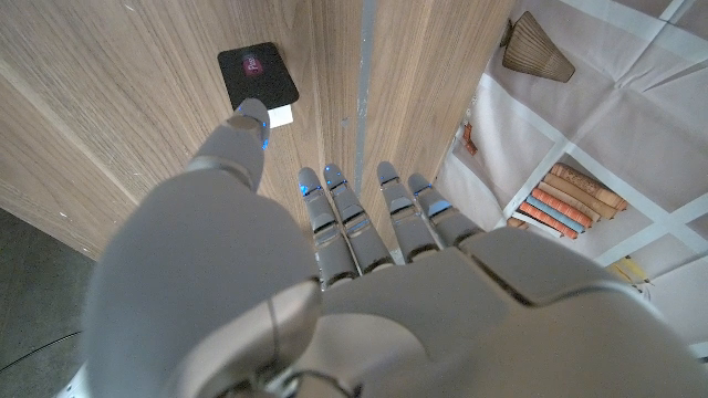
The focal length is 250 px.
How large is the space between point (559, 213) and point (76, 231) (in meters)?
0.764

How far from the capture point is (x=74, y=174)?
0.289 m

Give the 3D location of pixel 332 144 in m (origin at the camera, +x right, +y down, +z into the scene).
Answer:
(-0.029, -0.099, 0.435)

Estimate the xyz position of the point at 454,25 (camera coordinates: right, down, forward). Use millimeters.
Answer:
(159, -250, 372)

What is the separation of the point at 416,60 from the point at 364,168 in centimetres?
20.8

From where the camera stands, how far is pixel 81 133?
0.866 ft

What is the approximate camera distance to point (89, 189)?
1.014 feet

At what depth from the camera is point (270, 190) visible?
447 millimetres

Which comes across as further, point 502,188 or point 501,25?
point 502,188

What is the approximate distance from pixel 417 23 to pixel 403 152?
238 mm

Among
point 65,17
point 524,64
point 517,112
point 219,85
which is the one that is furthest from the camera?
point 517,112

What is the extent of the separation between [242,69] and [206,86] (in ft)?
0.200

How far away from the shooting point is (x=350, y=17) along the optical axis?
11.74 inches

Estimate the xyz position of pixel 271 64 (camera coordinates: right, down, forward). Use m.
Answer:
(-0.083, -0.139, 0.265)

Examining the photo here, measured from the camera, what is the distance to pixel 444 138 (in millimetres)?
579

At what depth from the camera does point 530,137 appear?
44.1 cm

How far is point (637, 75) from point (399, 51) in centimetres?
28.9

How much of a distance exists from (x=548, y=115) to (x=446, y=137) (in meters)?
0.201

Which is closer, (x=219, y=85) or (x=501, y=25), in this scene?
(x=219, y=85)

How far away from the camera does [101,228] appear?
354mm

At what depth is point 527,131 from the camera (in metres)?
0.442

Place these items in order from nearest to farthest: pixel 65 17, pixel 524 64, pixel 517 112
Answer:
pixel 65 17 < pixel 524 64 < pixel 517 112

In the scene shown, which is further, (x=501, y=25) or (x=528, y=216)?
(x=528, y=216)
